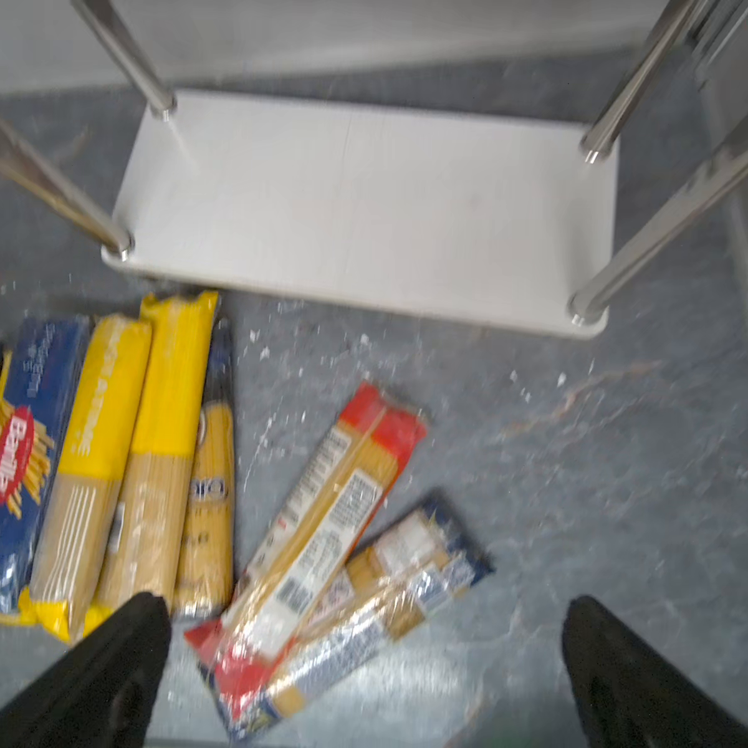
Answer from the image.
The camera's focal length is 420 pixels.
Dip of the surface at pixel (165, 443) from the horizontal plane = 15°
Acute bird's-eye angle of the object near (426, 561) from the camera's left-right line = 35°
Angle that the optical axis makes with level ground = 76°
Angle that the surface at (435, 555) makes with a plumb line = 86°
